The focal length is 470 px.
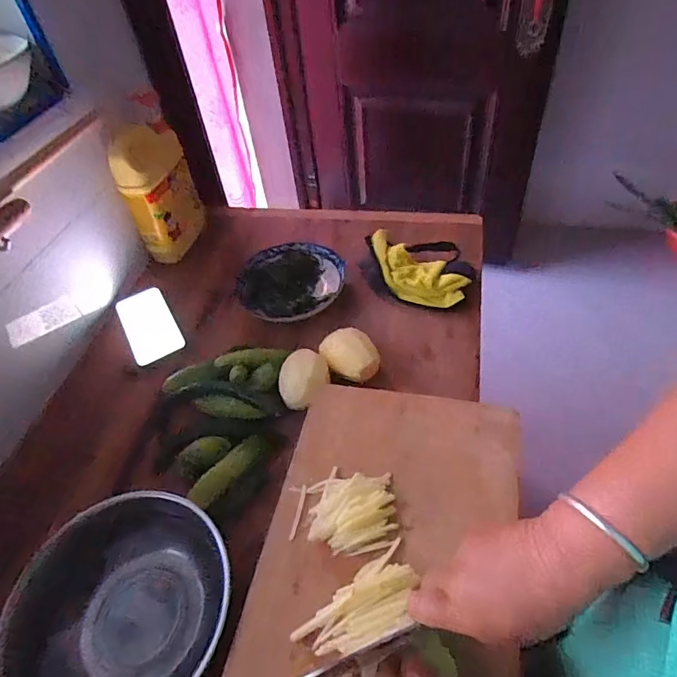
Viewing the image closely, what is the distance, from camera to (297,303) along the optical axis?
0.740 metres

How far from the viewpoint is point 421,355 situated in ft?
2.177

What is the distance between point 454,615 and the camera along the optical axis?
0.318 meters

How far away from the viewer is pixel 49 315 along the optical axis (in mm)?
761

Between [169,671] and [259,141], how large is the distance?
1.756 meters

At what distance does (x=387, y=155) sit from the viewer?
5.468 ft

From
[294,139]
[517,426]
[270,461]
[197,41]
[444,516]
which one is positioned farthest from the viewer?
[294,139]

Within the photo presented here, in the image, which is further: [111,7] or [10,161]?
[111,7]

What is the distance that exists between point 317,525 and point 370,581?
0.071 m

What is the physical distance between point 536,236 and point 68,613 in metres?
1.801

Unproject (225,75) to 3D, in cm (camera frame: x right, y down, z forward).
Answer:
(-38.9, -90.6, 163.0)

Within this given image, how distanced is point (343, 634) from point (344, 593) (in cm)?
3.0

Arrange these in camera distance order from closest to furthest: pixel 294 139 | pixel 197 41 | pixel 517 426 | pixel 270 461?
pixel 517 426, pixel 270 461, pixel 197 41, pixel 294 139

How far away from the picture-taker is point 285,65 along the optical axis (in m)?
1.535

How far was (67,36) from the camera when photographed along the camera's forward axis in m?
0.735

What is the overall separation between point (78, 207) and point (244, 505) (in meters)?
0.534

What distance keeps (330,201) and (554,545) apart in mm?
1750

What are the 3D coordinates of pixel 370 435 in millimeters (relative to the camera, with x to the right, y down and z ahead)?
(35, 109, 528)

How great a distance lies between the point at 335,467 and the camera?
50.3cm

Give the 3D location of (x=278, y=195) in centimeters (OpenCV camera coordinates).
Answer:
(-24.2, -58.3, 192.0)

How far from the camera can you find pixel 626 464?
298 millimetres

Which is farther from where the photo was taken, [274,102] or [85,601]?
[274,102]
